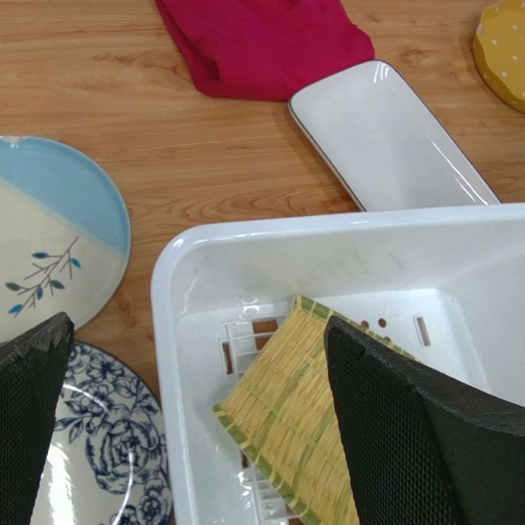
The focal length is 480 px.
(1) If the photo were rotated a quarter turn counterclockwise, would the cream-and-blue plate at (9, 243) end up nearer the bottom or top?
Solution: Bottom.
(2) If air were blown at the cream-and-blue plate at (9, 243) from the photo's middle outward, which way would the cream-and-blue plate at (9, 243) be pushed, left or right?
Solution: Left.
